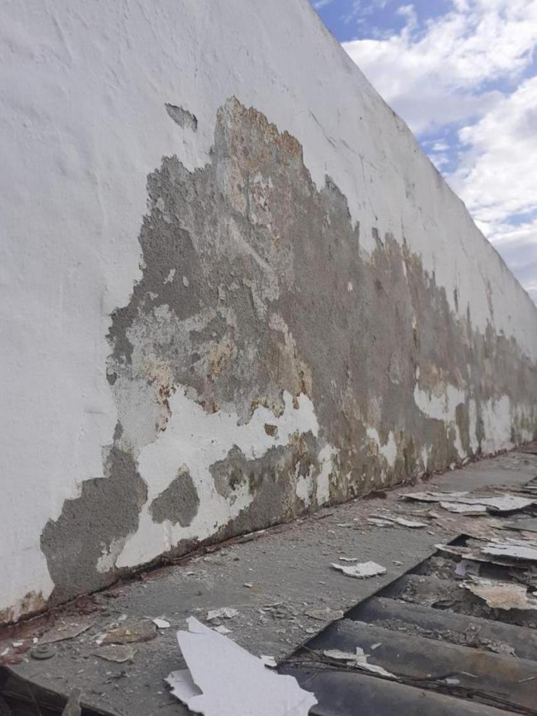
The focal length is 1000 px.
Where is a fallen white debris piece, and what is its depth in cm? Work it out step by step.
Pixel: (434, 496)
Endpoints: (400, 496), (467, 493)
Apparent size = √((467 − 400)² + (496 − 493)²) = 67 px
True size ≈ 24.4 cm
Distance from the camera = focal length × true size ÷ apparent size = 1000 × 24.4 ÷ 67 = 364.2 cm
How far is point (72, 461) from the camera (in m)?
2.207
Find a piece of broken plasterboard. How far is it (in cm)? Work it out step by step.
Pixel: (361, 569)
Endpoints: (333, 568), (385, 570)
Apparent size = √((385 − 333)² + (570 − 568)²) = 52 px
True size ≈ 12.8 cm
Distance from the camera = focal length × true size ÷ apparent size = 1000 × 12.8 ÷ 52 = 246.2 cm
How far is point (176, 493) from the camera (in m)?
2.496
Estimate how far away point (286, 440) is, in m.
2.984
